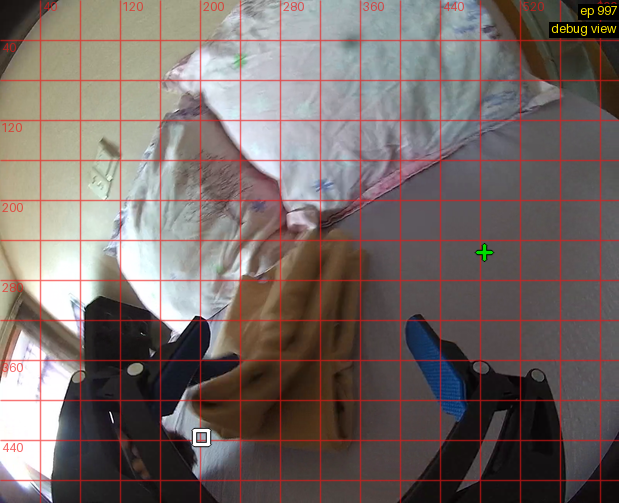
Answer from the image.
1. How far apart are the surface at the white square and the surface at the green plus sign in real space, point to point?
0.429 metres
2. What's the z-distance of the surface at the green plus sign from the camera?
0.141 metres
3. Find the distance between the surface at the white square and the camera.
0.263 metres
